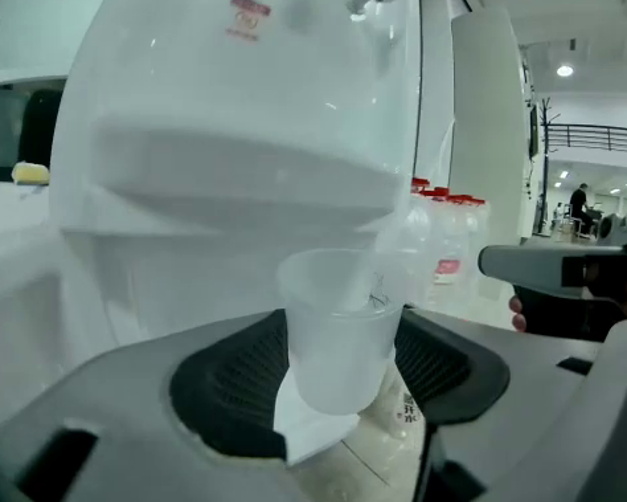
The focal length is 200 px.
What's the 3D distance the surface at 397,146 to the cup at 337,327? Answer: 19.3 cm
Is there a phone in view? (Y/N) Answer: N
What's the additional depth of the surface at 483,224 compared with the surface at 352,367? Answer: It's 65.6 cm farther away.
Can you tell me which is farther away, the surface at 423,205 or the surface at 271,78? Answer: The surface at 423,205, by depth.
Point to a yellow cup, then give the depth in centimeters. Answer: There isn't a yellow cup in this view.
